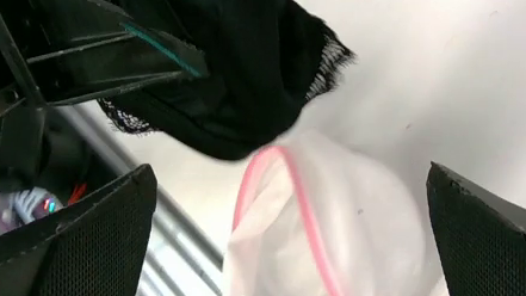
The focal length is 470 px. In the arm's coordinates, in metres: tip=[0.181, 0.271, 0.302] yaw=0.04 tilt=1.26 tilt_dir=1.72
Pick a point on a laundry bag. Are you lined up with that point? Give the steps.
Laundry bag: at (325, 263)
Going straight down, the gripper lands at: (389, 241)
Error right in the picture ~ -0.037 m
Error up in the picture ~ -0.017 m
Picture right, in the arm's axes = (cos(yaw), sin(yaw)) = (cos(0.04), sin(0.04)) = (0.999, 0.040)
Picture up, in the arm's axes = (-sin(yaw), cos(yaw)) = (-0.040, 0.999)
Move = error right * picture right + error up * picture up = -0.037 * (0.999, 0.040) + (-0.017) * (-0.040, 0.999) = (-0.036, -0.018) m
New position = tip + move = (0.181, 0.271) + (-0.036, -0.018) = (0.145, 0.253) m
Length of the move = sqrt((-0.036)**2 + (-0.018)**2) = 0.040 m
Lined up (within 0.02 m)? 0.040 >= 0.02, so no
